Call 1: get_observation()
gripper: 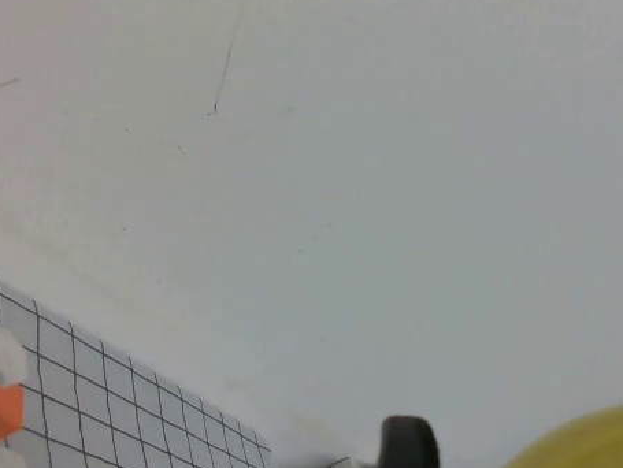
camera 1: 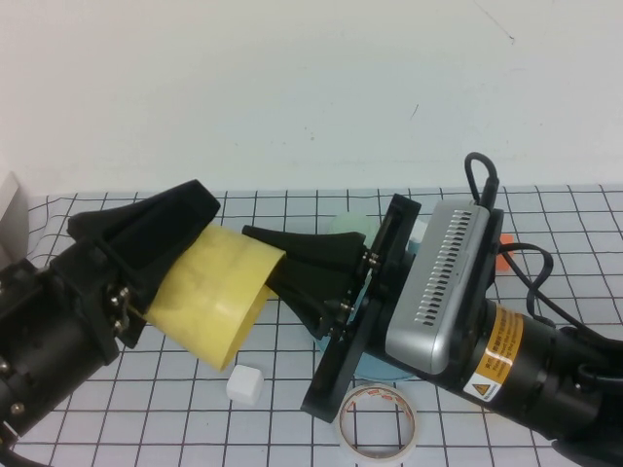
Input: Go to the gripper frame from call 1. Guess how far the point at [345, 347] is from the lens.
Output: 99.5 centimetres
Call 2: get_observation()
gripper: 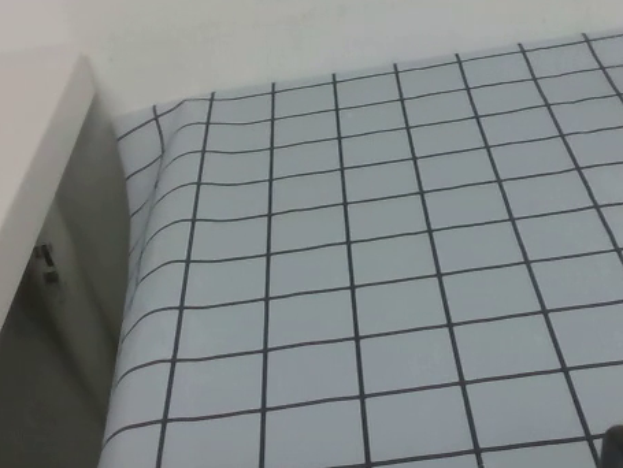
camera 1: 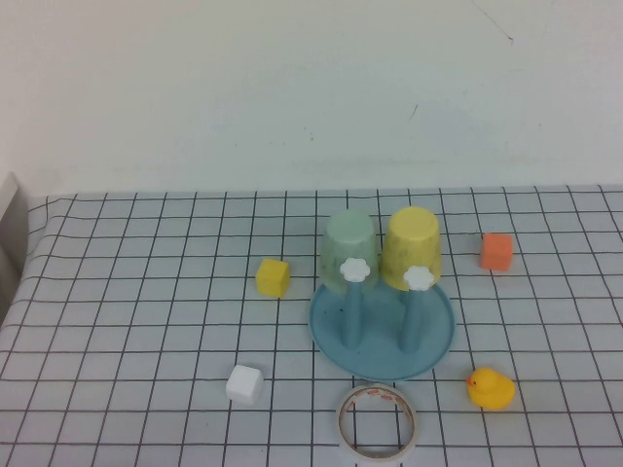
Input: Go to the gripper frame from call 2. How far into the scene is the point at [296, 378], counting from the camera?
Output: 42.8 centimetres
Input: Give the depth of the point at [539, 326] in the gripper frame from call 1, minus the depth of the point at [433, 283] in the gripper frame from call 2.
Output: 57.6 centimetres
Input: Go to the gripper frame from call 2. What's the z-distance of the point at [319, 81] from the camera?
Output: 69.4 centimetres
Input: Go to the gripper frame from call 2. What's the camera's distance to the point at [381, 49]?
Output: 68.3 centimetres
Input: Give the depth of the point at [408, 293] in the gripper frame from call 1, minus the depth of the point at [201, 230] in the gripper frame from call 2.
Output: 39.0 centimetres
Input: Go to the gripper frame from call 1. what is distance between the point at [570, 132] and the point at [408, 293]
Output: 25.4 centimetres
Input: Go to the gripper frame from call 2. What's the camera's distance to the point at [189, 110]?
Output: 68.3 centimetres
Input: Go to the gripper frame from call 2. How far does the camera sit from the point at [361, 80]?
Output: 68.5 centimetres
